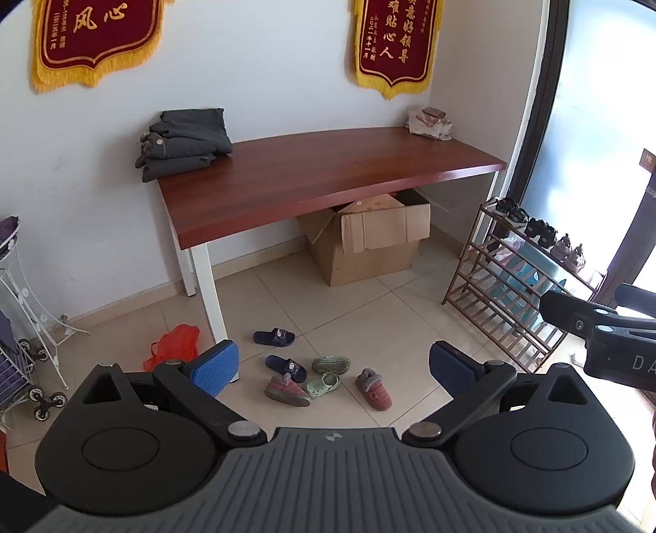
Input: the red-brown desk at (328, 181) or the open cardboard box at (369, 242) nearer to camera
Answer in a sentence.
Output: In the comparison between the red-brown desk at (328, 181) and the open cardboard box at (369, 242), the closer to the camera is the red-brown desk.
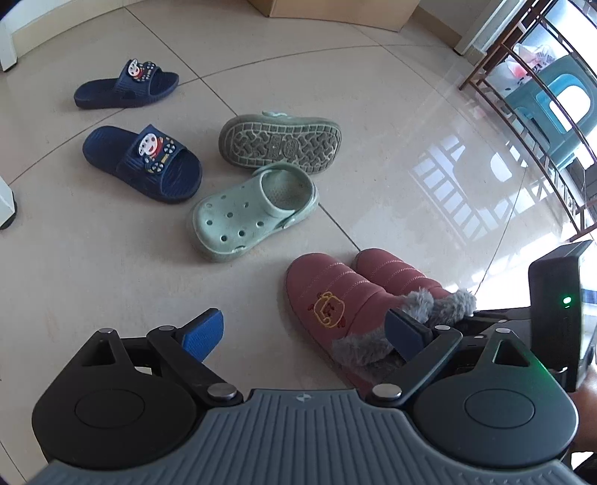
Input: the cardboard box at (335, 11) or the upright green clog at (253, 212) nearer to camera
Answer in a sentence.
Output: In the comparison between the cardboard box at (335, 11) and the upright green clog at (253, 212), the closer to the camera is the upright green clog.
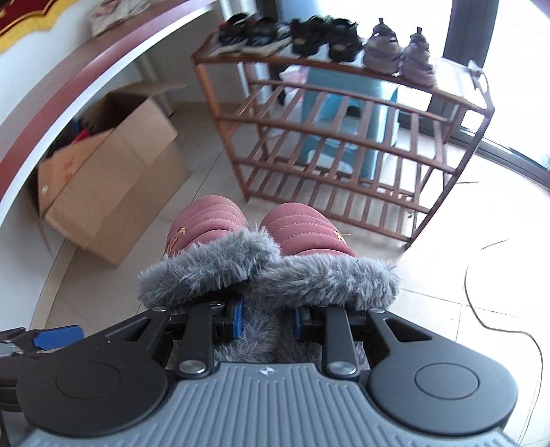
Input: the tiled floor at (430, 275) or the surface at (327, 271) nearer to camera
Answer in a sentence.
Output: In the comparison between the tiled floor at (430, 275) and the surface at (327, 271), the closer to the camera is the surface at (327, 271).
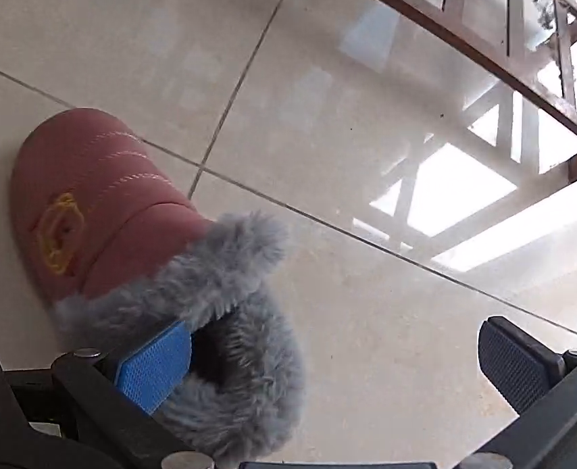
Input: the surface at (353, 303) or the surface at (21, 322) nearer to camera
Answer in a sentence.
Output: In the comparison between the surface at (353, 303) and the surface at (21, 322), the closer to the camera is the surface at (21, 322).
